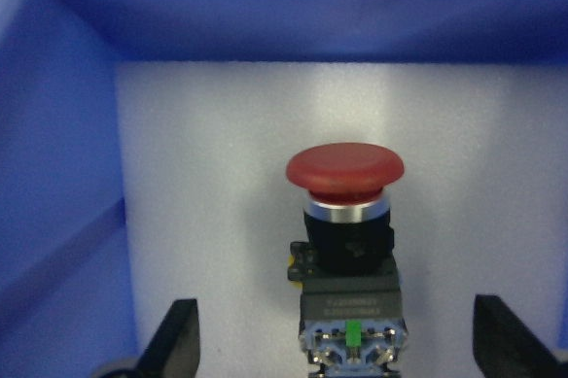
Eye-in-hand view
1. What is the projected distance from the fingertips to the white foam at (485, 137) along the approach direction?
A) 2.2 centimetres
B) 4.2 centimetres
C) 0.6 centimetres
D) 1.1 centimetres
A)
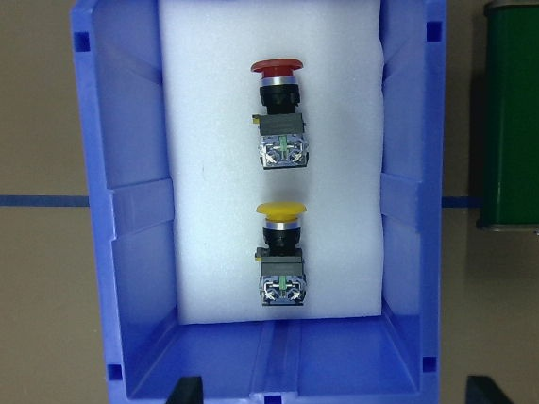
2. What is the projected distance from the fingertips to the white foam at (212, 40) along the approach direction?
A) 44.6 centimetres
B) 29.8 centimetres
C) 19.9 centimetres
C)
